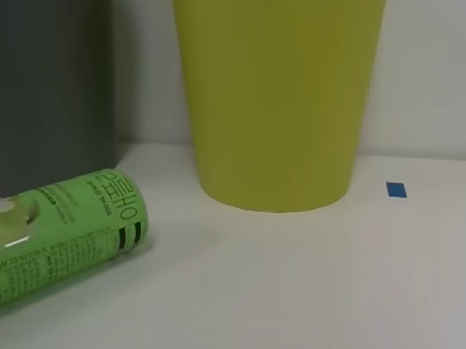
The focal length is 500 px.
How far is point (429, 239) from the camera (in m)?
0.43
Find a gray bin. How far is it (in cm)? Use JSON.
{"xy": [51, 48], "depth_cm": 41.5}
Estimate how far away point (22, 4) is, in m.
0.38
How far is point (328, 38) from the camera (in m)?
0.39
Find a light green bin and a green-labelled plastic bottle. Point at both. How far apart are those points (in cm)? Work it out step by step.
Light green bin: pixel (279, 61), depth ~ 39.0 cm
Green-labelled plastic bottle: pixel (64, 234), depth ~ 31.9 cm
Offset in the image plane ~ 19.1 cm
Depth offset = 39.0 - 31.9 = 7.1 cm
Total distance = sqrt(offset in the image plane**2 + depth offset**2) = sqrt(19.1**2 + 7.1**2) = 20.4 cm
